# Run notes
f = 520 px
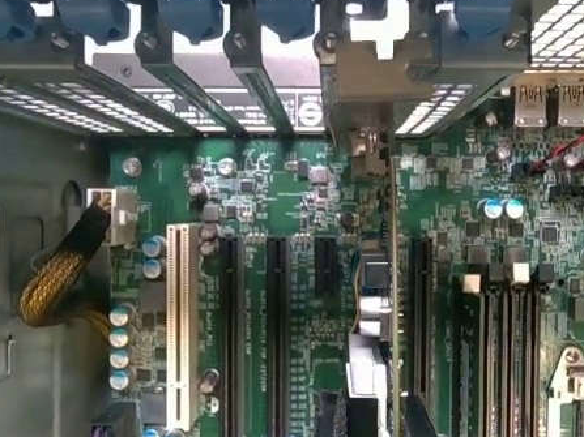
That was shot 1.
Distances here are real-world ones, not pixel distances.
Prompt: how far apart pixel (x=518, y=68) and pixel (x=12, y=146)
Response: approx 158 mm

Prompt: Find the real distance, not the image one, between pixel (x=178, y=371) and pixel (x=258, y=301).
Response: Somewhere around 43 mm.

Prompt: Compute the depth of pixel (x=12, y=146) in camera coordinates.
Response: 177 mm from the camera.

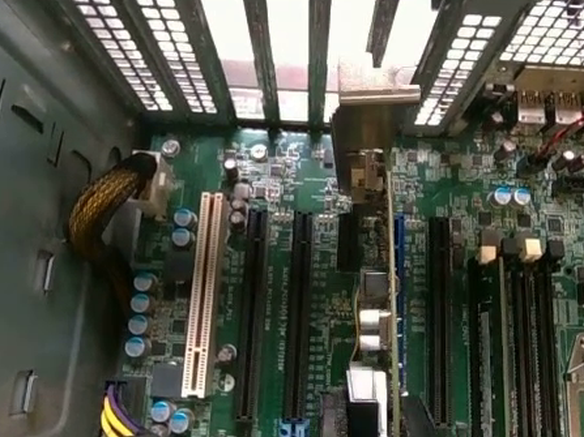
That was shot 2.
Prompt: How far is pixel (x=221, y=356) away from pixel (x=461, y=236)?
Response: Looks like 120 mm.

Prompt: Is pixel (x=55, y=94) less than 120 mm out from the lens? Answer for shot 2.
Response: nope

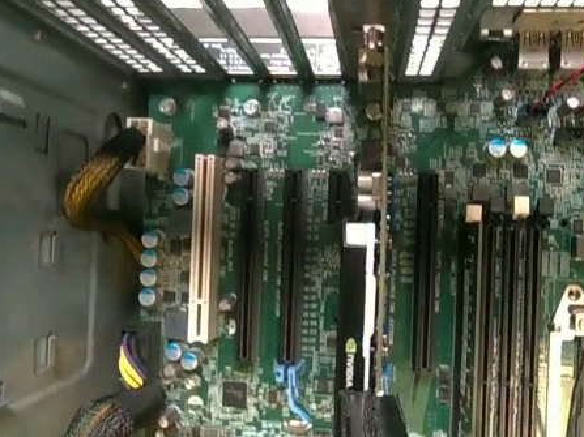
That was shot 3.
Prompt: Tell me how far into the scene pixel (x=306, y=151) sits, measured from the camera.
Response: Estimated at 244 mm.

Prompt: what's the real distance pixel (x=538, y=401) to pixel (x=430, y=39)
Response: 165 mm

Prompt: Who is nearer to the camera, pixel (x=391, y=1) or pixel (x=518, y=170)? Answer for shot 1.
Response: Pixel (x=391, y=1) is in front.

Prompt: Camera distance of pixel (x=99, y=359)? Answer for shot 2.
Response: It's roughly 217 mm from the lens.

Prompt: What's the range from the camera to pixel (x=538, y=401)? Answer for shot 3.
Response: Its depth is about 223 mm.

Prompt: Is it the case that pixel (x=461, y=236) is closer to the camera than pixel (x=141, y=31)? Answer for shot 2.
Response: nope

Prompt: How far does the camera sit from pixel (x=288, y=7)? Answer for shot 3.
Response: It's 168 mm away.

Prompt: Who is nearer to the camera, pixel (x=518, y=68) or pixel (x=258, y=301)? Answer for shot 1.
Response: Should be pixel (x=518, y=68).

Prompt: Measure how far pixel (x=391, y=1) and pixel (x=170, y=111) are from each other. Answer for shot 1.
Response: Approximately 91 mm.

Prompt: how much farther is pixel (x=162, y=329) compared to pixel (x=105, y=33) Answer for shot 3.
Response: Roughly 58 mm farther from the camera.

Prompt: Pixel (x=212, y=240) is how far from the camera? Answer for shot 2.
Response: Roughly 226 mm.

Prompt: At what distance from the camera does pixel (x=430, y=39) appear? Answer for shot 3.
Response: Its depth is about 182 mm.

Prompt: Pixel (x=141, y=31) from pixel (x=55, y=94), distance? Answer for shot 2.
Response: Somewhere around 36 mm.

